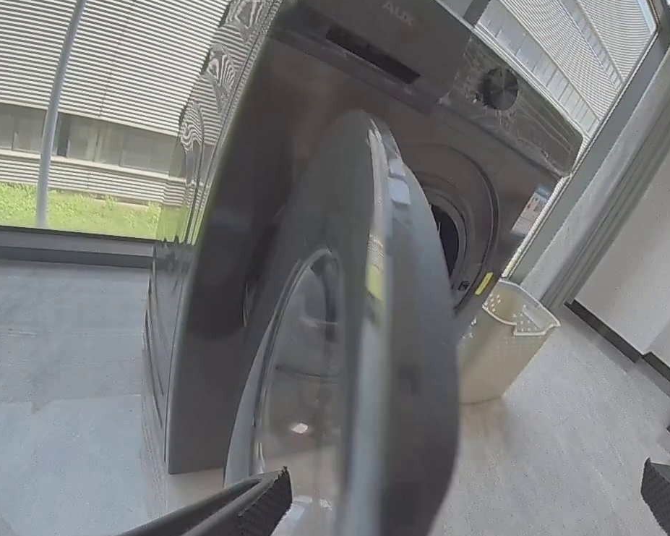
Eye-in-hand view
The surface at column 507, row 139 and the surface at column 212, row 192 are 40.7 cm apart.
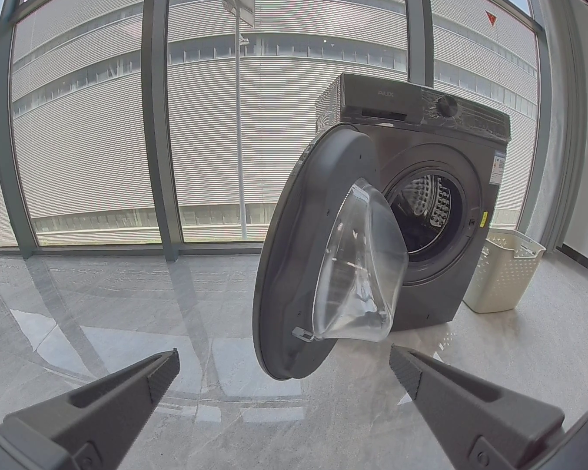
The surface at column 82, row 206 and the surface at column 246, row 107 are 131.7 cm apart.
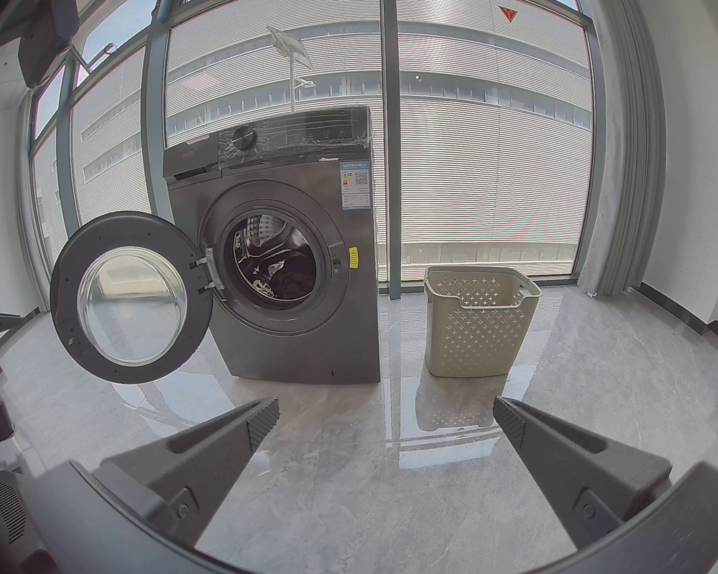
The surface at column 563, row 201 and the surface at column 558, row 239 are 28.4 cm apart.
